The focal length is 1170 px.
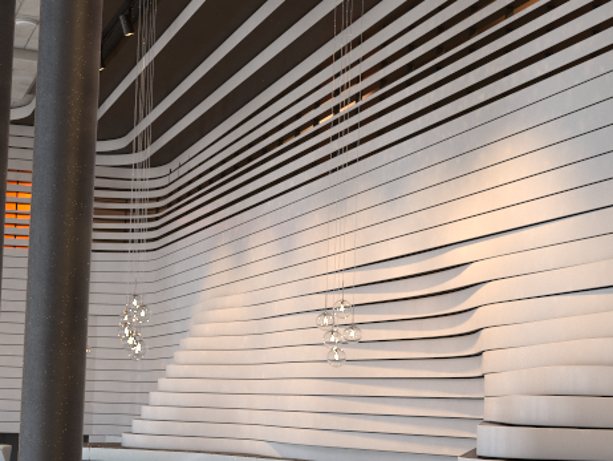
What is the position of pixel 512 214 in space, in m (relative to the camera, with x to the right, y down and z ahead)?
(1.55, -0.12, 8.78)

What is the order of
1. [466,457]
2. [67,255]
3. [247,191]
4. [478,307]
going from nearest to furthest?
[466,457] < [67,255] < [478,307] < [247,191]

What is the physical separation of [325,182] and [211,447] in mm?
3830

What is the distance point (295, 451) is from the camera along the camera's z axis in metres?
12.9

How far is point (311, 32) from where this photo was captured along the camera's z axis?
493 inches

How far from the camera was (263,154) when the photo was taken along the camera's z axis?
1482 cm

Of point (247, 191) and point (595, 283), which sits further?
point (247, 191)

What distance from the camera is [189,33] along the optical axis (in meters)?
13.9

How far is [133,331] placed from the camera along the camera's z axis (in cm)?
1116

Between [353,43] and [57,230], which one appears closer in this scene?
[57,230]

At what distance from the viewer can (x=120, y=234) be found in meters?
19.6

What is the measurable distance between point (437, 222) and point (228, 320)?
5390 mm

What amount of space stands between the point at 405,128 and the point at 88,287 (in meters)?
4.34

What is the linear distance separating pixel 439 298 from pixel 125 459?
18.5 feet

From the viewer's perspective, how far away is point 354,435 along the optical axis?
11.8 metres

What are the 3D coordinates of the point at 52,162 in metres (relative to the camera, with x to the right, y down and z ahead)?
(-1.52, -0.40, 7.13)

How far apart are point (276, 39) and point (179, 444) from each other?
197 inches

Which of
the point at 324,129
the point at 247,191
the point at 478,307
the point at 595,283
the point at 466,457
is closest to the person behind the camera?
the point at 466,457

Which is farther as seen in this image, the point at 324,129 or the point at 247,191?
the point at 247,191

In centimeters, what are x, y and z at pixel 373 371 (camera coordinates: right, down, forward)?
(66, 139, 1151)

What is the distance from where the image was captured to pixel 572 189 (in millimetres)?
8131

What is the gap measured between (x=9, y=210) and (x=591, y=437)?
14.7 metres

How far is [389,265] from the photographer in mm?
10859
